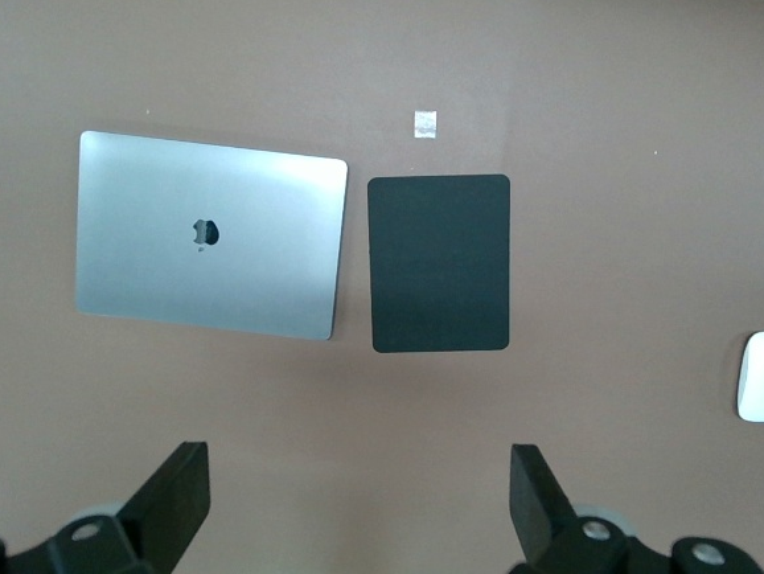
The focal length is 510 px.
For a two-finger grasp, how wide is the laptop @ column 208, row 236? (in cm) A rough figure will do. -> 21 cm.
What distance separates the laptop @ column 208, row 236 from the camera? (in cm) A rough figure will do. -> 59 cm.
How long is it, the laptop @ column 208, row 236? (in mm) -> 302 mm.
